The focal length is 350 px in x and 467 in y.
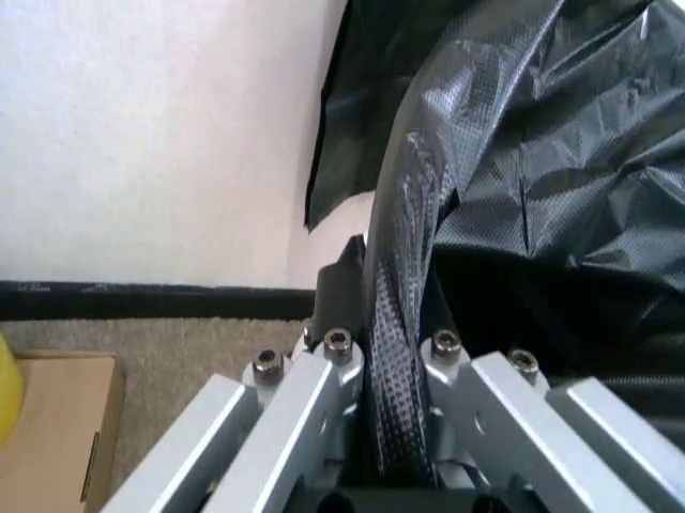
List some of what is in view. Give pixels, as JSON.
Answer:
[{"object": "garbage bag", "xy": [514, 160]}]

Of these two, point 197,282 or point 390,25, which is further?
point 197,282

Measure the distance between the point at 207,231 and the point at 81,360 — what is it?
0.580 ft

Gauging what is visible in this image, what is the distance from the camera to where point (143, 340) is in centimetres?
48.0

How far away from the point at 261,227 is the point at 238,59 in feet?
0.55

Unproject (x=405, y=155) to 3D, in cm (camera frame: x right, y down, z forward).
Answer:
(1.9, -2.3, 10.0)

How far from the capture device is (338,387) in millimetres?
83

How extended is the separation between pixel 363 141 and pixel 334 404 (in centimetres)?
30.7

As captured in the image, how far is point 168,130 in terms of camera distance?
353 mm

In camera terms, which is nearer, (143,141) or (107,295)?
(143,141)

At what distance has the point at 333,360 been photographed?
0.09 m

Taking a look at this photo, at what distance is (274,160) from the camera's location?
15.80 inches

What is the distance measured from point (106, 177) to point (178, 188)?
7.1 cm

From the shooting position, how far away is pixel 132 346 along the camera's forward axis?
1.543ft

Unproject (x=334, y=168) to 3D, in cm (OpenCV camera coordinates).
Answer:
(-0.6, -6.9, 34.6)

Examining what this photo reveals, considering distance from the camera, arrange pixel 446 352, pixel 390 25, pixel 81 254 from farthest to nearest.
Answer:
pixel 81 254
pixel 390 25
pixel 446 352

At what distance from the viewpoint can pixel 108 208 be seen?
0.39 meters

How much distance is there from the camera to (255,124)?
0.37 meters
